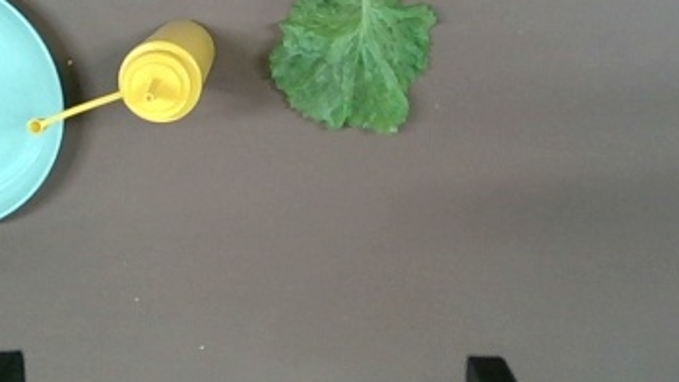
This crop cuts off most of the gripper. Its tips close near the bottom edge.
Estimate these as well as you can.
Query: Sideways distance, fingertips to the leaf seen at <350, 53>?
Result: 2.0 inches right
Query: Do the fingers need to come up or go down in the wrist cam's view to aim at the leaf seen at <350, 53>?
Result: up
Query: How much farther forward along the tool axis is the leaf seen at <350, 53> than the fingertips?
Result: 15.5 inches
